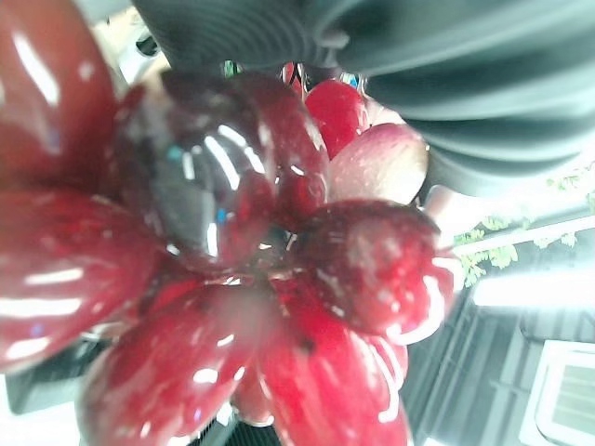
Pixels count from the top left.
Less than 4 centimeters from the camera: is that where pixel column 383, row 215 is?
no
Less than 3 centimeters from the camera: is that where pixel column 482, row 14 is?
no
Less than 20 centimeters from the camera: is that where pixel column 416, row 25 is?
yes
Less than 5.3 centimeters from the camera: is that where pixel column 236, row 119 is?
no
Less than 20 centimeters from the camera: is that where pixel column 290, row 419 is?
yes
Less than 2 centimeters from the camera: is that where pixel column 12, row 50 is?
no
